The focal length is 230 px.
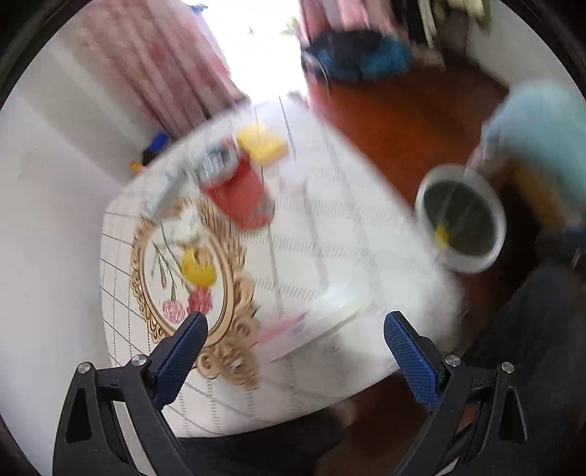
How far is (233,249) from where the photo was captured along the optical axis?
0.287 metres

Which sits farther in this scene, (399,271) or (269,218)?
(269,218)

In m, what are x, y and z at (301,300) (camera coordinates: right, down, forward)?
(0.007, 0.057, 0.243)

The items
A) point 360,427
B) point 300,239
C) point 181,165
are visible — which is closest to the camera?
point 300,239

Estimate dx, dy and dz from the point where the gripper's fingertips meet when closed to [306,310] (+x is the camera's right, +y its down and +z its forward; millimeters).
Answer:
(12, 32, 108)

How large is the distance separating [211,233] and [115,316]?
0.840 ft

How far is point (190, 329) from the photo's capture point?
0.093 meters

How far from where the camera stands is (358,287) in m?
0.234

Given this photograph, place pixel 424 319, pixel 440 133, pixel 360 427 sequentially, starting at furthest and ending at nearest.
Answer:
pixel 440 133 → pixel 360 427 → pixel 424 319

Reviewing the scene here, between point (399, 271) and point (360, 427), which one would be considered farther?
point (360, 427)

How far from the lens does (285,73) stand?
1.249m

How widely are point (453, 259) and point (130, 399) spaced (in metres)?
0.493

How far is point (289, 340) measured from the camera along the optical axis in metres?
0.230

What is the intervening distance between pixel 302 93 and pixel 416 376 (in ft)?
4.560

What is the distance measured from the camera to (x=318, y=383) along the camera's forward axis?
0.676 feet

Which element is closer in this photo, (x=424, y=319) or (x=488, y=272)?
(x=424, y=319)

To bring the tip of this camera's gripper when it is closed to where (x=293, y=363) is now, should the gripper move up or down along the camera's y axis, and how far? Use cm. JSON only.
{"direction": "down", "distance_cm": 8.8}

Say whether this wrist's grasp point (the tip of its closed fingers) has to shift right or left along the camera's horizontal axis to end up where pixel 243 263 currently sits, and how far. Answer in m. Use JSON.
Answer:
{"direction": "left", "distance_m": 0.064}

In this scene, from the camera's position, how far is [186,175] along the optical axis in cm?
33.4

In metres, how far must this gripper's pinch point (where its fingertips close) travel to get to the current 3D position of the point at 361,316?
0.120

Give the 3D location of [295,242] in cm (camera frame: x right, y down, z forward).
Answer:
(0.0, -0.7, 27.0)

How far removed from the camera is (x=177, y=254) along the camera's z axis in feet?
1.010

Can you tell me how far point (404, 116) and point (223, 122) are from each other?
0.892 meters

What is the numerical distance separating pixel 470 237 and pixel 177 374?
0.673 metres

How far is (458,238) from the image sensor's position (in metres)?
0.532

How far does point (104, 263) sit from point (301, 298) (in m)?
0.432

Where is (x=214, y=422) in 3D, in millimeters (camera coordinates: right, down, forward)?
(-102, 219, 208)
